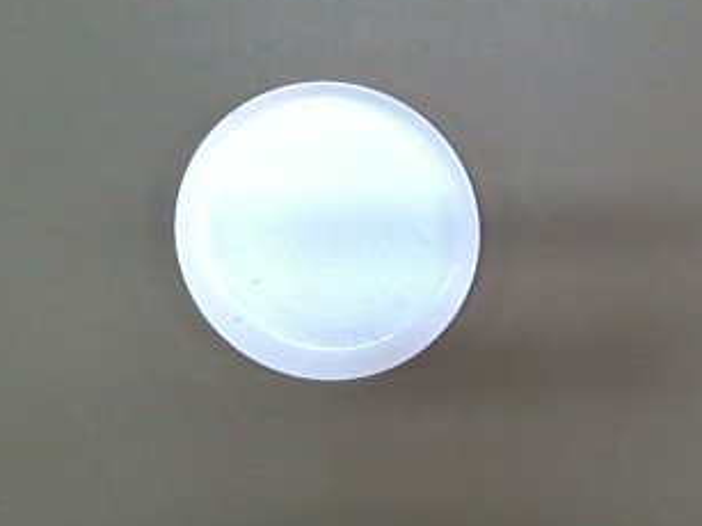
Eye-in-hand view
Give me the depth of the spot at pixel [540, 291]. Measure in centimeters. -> 55.5 cm
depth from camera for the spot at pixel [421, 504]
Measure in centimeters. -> 59.2 cm
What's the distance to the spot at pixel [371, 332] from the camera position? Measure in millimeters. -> 568 mm
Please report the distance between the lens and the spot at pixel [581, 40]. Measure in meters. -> 0.521 m
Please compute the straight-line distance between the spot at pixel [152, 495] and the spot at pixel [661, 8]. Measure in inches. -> 17.9 in
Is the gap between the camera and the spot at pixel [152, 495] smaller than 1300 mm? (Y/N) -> Y
